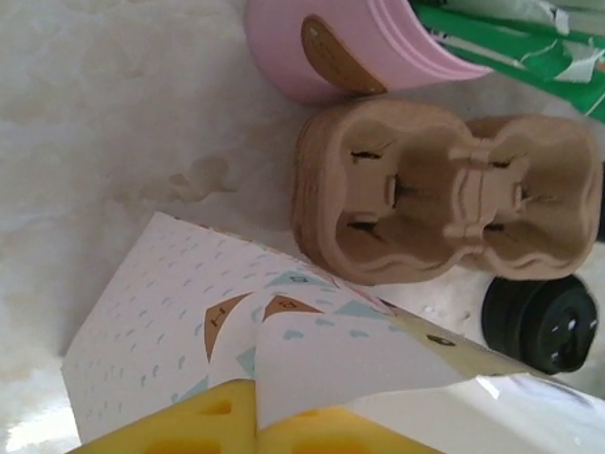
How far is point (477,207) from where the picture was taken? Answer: It's roughly 331 mm from the lens.
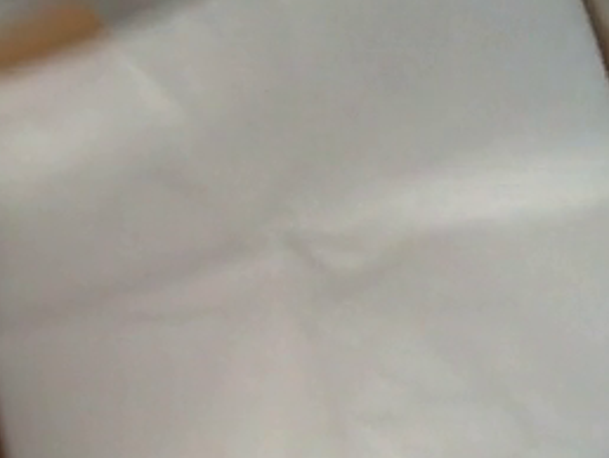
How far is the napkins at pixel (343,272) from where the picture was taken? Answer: It's roughly 270 mm from the lens.
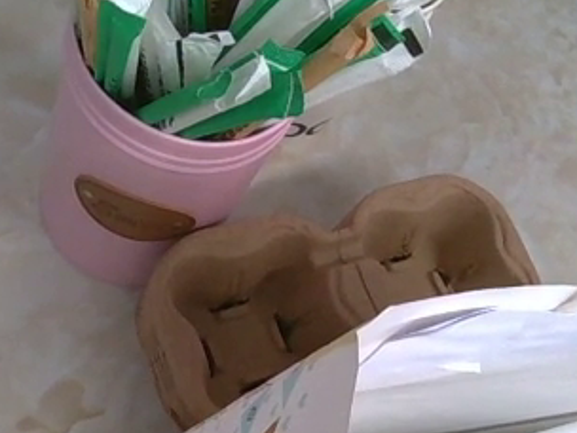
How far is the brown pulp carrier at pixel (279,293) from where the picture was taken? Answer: It's roughly 395 mm from the lens.
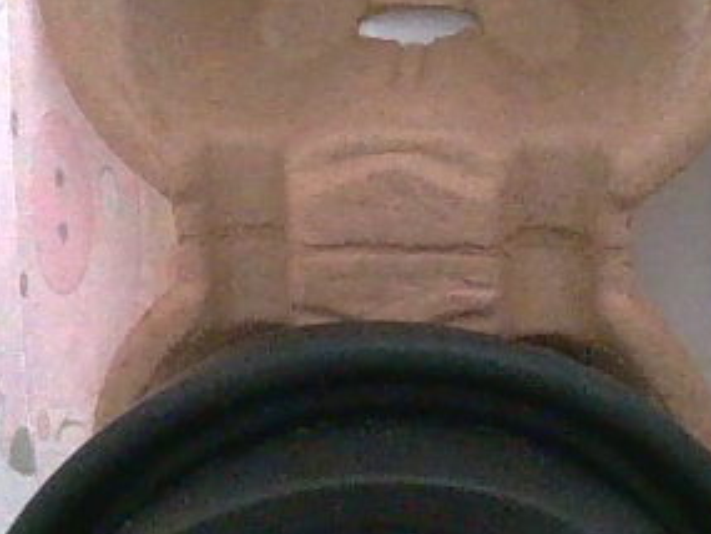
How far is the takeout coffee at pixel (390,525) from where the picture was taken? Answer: It's roughly 72 mm from the lens.
